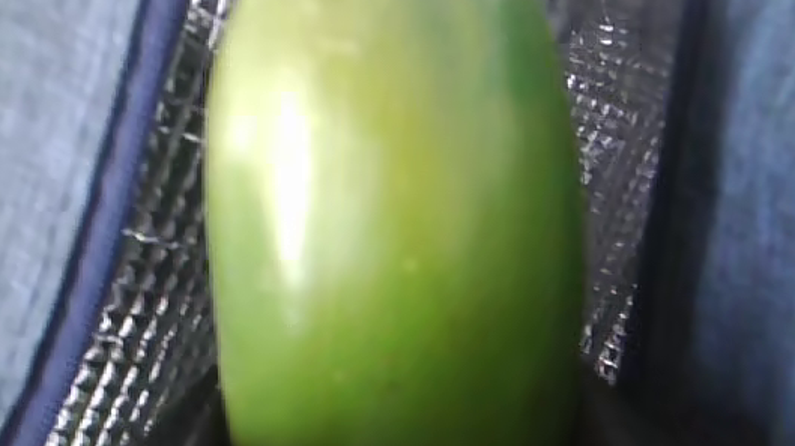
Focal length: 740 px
- The gripper should point straight at the cucumber at pixel 394,269. How far must it move in each in-plane direction?
- Relative to where the gripper currently aims, the cucumber at pixel 394,269 lies 0.1 centimetres left and 4.1 centimetres up.
